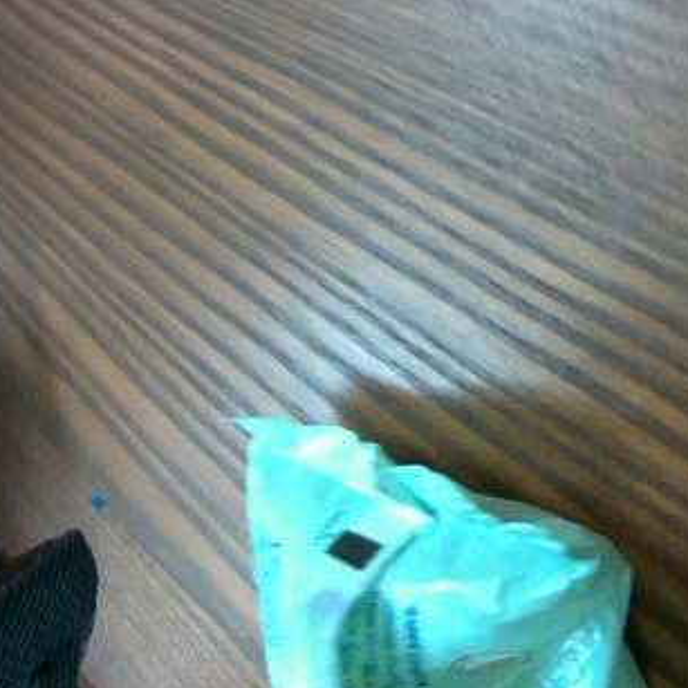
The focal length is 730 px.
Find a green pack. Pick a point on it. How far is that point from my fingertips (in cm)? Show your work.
Where the fingertips would meet: at (442, 575), depth ≈ 9.5 cm
Green pack: at (442, 599), depth ≈ 10.5 cm
Forward = object depth - fingertip depth = 10.5 - 9.5 = 1.0 cm
Right of the fingertips ≈ 0.0 cm
Down from the fingertips ≈ 0.7 cm
Distance = √(forward² + right² + down²) = √(1.0² + 0.0² + 0.7²) = 1.2 cm
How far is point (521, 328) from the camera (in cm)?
12.5
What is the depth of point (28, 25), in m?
0.209
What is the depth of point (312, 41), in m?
0.145
